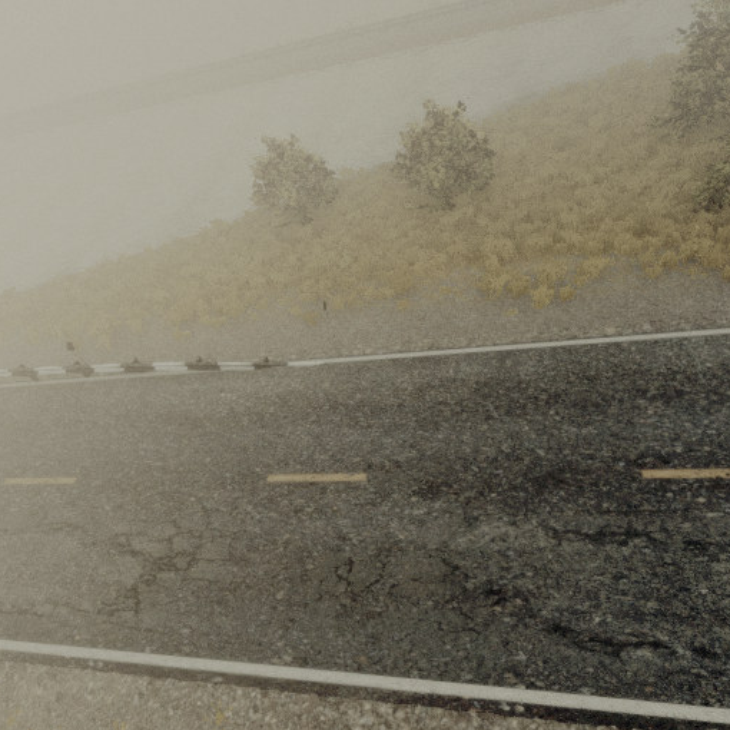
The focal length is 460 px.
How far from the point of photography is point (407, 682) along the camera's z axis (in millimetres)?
7086

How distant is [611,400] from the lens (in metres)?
9.92

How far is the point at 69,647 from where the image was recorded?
825 centimetres

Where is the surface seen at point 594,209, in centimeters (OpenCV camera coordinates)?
(701, -473, 1486)

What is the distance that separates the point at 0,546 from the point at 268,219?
13.9 metres

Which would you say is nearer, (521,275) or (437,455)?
(437,455)

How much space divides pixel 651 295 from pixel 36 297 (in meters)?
21.0

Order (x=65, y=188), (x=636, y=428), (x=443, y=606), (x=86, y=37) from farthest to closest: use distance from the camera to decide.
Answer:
(x=86, y=37) → (x=65, y=188) → (x=636, y=428) → (x=443, y=606)

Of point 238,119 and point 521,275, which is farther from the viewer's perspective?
point 238,119

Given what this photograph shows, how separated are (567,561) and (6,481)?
43.6 ft

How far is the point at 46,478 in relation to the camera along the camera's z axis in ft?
36.4

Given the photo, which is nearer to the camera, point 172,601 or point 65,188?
point 172,601

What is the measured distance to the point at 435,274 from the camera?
14.2 meters

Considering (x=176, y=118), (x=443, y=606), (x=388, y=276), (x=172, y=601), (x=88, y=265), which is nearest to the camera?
(x=443, y=606)

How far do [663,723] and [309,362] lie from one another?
31.7ft

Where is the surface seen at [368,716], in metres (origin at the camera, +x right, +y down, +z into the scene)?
(0.05, 5.56, 6.96)

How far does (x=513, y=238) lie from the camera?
14863mm

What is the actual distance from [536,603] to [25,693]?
953cm

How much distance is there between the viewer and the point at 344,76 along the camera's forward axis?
31.2 metres

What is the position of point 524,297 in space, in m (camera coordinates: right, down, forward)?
(4.31, -1.82, 12.94)

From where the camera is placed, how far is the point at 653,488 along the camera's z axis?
8.46m
